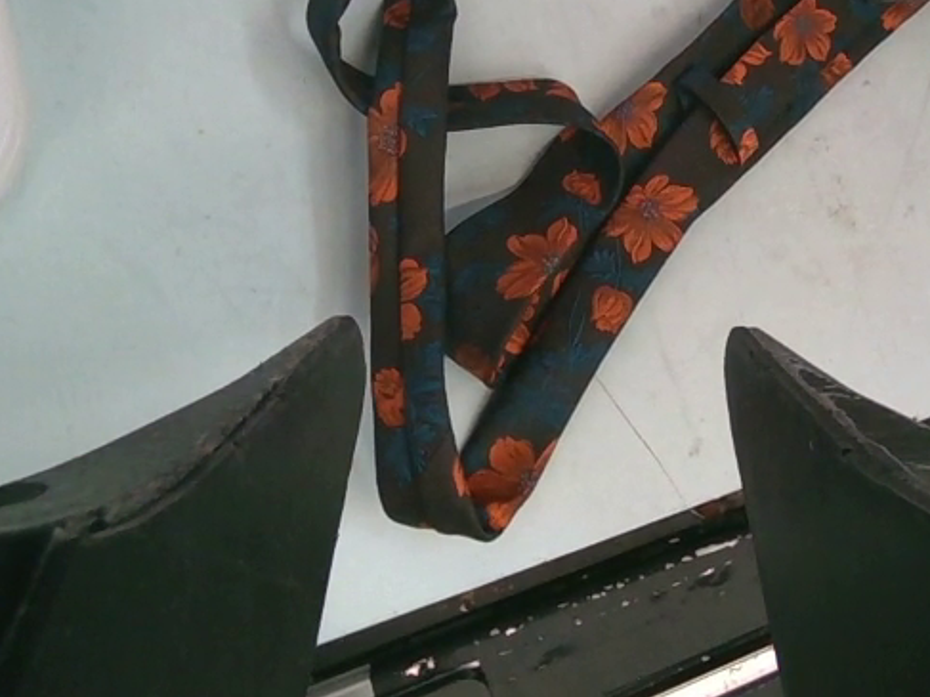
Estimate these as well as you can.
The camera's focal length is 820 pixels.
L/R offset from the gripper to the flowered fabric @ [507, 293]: left: 0.6 inches
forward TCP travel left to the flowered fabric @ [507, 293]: 4.6 inches
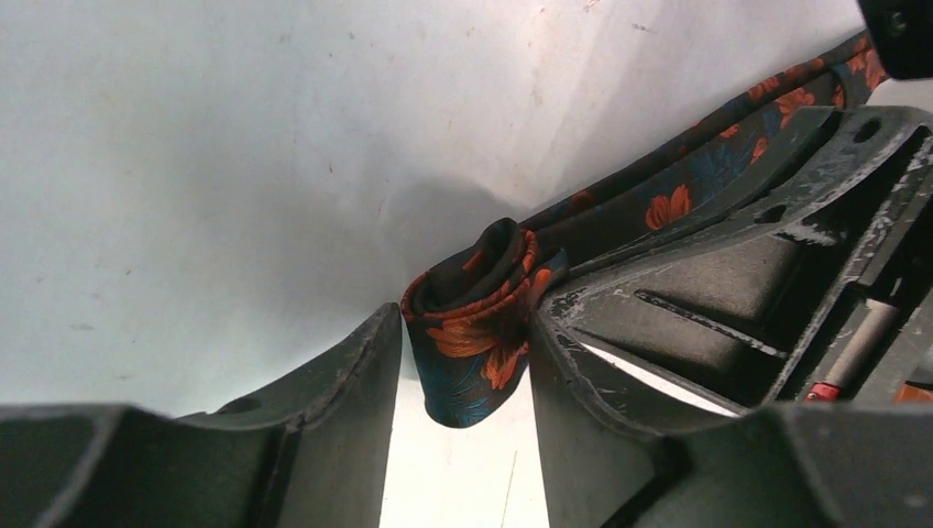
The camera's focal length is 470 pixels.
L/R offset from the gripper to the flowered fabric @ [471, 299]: right: 0.1 inches
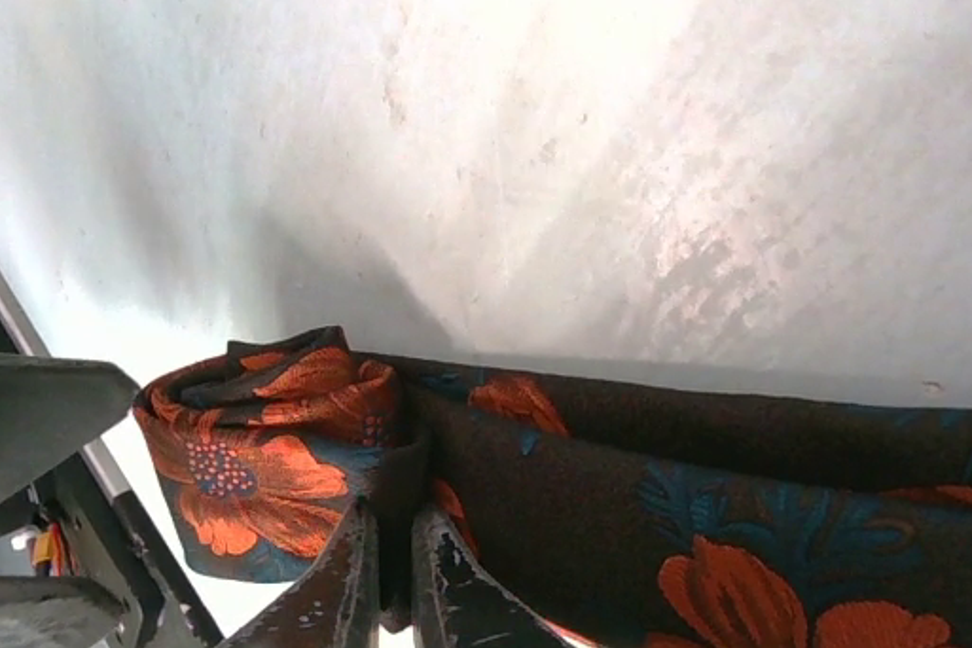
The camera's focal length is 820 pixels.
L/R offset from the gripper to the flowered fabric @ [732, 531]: right: 1.5 inches
